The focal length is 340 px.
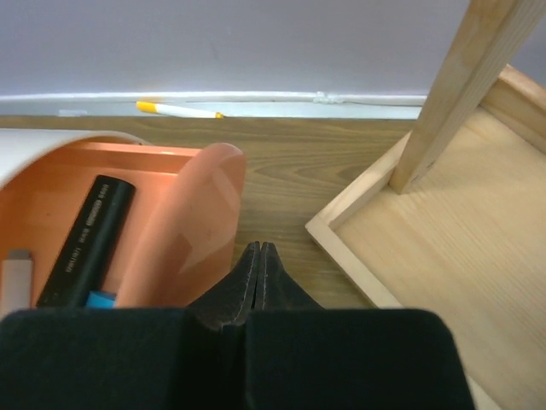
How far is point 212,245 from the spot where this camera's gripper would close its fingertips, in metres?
0.024

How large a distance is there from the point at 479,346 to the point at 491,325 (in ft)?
0.071

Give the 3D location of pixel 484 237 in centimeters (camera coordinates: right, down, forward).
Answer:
(19.6, 2.9, 31.1)

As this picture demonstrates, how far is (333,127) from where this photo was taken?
37.4 cm

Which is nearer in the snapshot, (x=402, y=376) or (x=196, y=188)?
(x=402, y=376)

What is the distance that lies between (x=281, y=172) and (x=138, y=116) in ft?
0.698

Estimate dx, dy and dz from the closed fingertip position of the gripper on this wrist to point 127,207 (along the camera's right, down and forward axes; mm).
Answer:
(-74, -19, 32)

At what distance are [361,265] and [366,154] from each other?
0.134m

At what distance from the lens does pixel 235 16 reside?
304 millimetres

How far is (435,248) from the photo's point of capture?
0.317 meters

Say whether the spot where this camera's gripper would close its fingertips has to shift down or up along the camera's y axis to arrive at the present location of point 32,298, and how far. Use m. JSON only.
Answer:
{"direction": "down", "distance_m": 0.028}

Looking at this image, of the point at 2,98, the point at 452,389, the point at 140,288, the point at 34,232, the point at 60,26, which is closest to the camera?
the point at 452,389

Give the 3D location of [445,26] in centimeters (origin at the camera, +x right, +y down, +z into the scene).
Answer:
(14.8, -15.6, 28.8)

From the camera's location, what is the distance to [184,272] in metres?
0.130

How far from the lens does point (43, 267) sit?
177mm

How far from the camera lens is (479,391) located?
0.837ft

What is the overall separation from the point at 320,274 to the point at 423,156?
0.151 m

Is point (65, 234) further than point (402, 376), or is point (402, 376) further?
point (65, 234)

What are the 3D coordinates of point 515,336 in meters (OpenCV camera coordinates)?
(0.208, 0.112, 0.286)

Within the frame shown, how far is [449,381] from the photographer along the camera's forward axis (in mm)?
30

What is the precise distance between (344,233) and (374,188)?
54mm

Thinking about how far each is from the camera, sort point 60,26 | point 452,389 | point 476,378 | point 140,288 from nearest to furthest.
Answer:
point 452,389
point 140,288
point 476,378
point 60,26

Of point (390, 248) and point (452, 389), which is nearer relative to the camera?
point (452, 389)

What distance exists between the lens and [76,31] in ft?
1.131

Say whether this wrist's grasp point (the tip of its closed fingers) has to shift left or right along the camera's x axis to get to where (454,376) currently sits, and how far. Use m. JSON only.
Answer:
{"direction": "right", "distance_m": 0.022}

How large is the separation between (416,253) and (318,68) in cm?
21.6

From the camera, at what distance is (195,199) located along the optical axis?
131mm
